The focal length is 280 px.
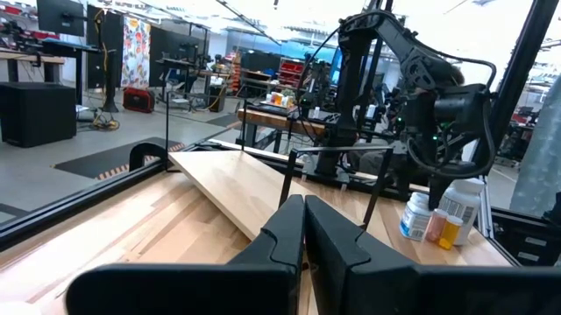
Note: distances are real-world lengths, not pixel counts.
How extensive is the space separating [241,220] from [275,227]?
0.347m

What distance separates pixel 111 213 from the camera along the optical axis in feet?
1.460

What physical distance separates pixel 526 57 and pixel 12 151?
3.503 meters

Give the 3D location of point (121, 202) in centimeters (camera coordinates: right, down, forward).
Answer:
(-27.6, 7.4, 48.2)

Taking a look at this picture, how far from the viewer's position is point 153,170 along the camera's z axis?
61.4 cm

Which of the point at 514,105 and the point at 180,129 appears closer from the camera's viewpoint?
the point at 514,105

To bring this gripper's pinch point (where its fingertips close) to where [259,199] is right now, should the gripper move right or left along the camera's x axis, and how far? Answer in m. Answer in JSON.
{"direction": "left", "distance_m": 0.050}

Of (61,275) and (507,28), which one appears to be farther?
(507,28)

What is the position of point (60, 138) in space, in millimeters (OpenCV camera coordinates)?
(-2345, -221, 2969)

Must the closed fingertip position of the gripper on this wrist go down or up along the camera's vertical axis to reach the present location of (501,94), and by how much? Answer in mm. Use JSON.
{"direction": "up", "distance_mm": 163}

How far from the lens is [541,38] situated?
1.906 ft

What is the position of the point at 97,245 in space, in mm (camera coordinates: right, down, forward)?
(-241, 112, 367)

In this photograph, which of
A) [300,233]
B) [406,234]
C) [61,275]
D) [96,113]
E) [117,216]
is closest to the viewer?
[300,233]

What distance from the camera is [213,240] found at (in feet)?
1.409

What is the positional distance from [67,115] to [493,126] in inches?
143.82

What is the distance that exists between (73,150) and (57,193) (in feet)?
3.196

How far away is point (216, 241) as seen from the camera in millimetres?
426

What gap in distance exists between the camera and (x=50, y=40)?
3240 millimetres

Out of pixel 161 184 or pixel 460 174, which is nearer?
pixel 460 174

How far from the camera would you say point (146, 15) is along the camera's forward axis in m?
5.114

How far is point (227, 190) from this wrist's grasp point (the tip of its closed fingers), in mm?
407

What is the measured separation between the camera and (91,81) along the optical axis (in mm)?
4023

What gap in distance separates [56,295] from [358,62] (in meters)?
0.657

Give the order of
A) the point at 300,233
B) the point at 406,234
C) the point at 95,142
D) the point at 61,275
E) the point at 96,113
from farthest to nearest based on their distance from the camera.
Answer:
the point at 96,113 > the point at 95,142 > the point at 406,234 > the point at 61,275 > the point at 300,233

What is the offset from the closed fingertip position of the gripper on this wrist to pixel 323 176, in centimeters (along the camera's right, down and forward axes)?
(9.9, 2.5, 63.7)

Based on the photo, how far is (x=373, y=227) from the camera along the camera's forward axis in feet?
1.865

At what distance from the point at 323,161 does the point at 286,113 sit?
1.139 m
